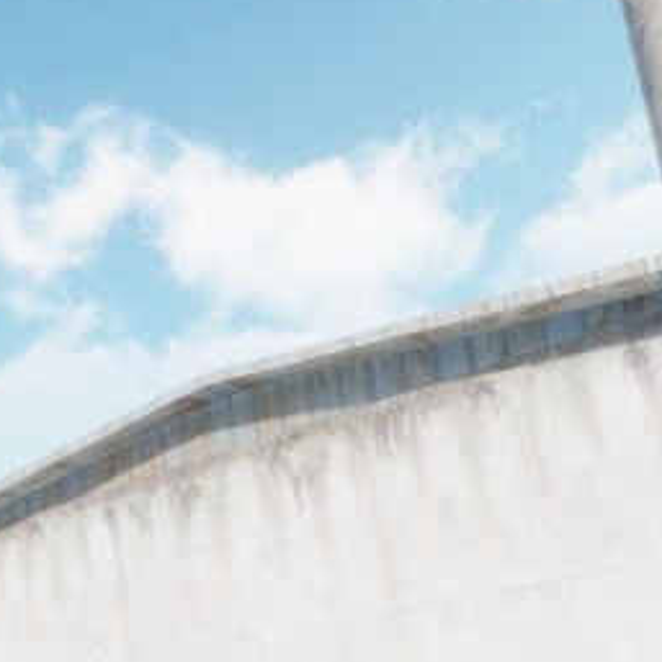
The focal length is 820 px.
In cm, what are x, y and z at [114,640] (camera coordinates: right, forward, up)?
(-341, 1205, -487)

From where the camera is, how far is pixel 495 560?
974 centimetres

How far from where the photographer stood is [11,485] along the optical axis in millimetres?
13181

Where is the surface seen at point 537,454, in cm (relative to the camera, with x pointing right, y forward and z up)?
(241, 990, -154)

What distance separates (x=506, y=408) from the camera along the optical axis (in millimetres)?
10244

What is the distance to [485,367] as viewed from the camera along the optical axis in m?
10.5

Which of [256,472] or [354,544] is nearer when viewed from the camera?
[354,544]

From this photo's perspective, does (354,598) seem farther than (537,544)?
Yes

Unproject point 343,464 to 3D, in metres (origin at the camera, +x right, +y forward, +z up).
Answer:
(0.16, 11.04, -1.86)

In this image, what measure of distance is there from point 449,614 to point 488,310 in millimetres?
3656

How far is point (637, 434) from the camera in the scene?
947 cm

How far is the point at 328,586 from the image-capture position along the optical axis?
1064 centimetres

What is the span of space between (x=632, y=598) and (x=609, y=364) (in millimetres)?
2650

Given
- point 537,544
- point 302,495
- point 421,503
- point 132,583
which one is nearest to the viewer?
point 537,544

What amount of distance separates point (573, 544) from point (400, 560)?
2117 mm

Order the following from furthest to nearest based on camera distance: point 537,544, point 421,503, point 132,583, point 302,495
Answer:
1. point 132,583
2. point 302,495
3. point 421,503
4. point 537,544

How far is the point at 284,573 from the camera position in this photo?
10999mm

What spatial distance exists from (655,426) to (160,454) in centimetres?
699

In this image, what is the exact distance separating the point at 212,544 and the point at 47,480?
11.8 ft

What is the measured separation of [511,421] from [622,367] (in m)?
1.34

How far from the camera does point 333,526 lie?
427 inches

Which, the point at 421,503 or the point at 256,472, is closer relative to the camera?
the point at 421,503

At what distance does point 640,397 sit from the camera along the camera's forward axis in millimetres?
9576
